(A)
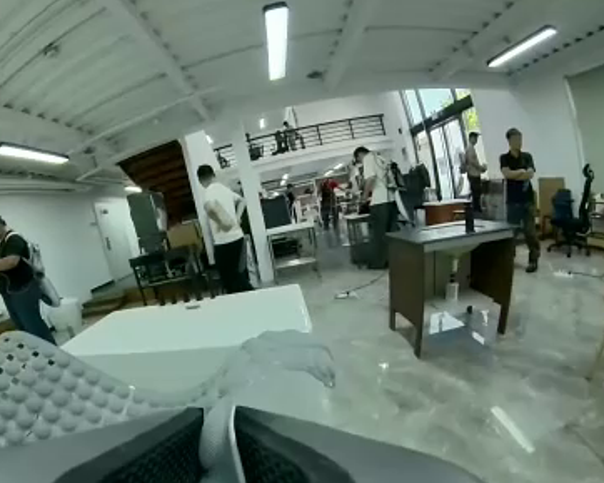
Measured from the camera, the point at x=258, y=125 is 17 feet away.
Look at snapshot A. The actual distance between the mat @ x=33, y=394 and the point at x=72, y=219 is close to 17 feet.
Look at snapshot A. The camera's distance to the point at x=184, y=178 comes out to 15 feet.
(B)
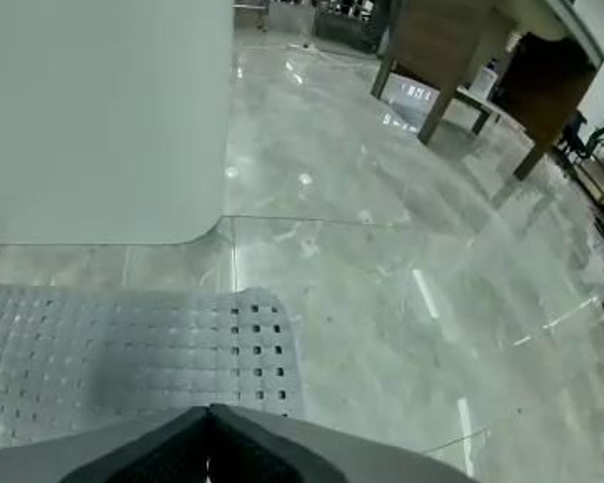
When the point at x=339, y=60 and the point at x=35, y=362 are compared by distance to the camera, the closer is the point at x=35, y=362.
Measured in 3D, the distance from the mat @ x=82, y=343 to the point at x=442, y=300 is 2 feet.
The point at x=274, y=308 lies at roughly 1 foot from the camera.
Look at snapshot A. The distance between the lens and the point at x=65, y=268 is 10 feet.
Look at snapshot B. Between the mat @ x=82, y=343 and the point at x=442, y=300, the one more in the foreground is the mat @ x=82, y=343.
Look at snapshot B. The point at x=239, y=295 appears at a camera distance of 1 foot.
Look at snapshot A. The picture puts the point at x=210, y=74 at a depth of 9 feet.
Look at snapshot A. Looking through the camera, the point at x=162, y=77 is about 8 feet away.
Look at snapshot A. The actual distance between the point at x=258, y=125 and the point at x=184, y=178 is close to 6 feet.
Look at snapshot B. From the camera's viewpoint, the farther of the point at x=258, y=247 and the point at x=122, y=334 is the point at x=258, y=247.
